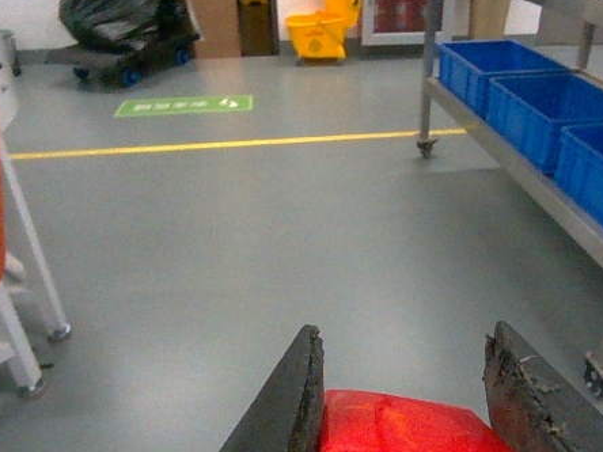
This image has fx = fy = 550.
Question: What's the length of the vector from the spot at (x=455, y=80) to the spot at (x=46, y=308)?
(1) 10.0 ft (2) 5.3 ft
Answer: (2) 5.3 ft

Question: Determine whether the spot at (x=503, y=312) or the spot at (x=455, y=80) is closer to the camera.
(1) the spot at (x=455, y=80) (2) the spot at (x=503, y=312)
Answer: (2) the spot at (x=503, y=312)

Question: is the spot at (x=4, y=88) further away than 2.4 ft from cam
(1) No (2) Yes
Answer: (2) Yes

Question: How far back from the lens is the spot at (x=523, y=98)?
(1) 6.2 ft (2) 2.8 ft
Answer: (1) 6.2 ft

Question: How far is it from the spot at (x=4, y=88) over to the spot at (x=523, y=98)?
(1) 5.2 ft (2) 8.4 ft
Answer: (1) 5.2 ft

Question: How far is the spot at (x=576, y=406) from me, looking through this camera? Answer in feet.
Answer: 0.2 ft.

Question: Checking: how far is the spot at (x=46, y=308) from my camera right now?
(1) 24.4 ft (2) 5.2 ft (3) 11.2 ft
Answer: (2) 5.2 ft

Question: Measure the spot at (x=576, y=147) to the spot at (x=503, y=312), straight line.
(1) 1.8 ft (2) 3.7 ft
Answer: (1) 1.8 ft

